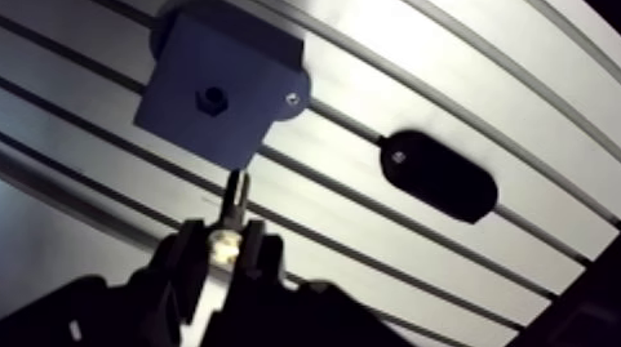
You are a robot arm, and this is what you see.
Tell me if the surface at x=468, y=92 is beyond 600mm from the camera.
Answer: No.
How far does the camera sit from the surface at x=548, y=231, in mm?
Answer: 400mm.
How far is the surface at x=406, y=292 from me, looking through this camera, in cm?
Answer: 43.7cm.
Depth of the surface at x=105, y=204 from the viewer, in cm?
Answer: 39.8cm.
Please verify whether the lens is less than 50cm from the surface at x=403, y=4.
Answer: Yes.
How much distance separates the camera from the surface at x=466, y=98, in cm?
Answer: 34.2cm.
